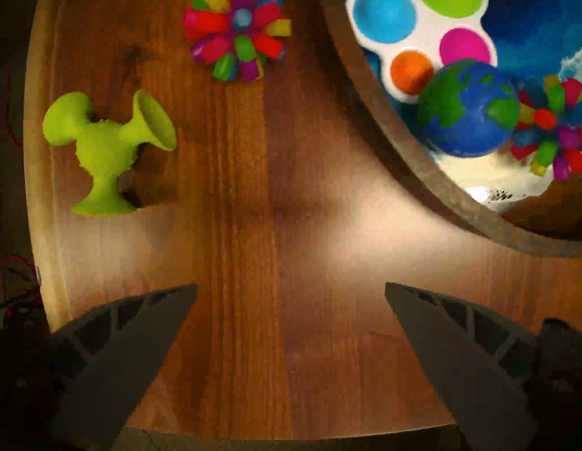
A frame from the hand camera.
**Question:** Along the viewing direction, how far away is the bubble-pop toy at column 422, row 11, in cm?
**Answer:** 18 cm

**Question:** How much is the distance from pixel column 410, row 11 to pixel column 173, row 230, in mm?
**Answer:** 263 mm

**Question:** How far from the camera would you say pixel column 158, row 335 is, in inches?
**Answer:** 3 in

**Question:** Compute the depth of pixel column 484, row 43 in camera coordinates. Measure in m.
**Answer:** 0.18 m

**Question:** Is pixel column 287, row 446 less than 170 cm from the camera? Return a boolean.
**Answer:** True

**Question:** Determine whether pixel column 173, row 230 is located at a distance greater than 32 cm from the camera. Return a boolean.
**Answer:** False

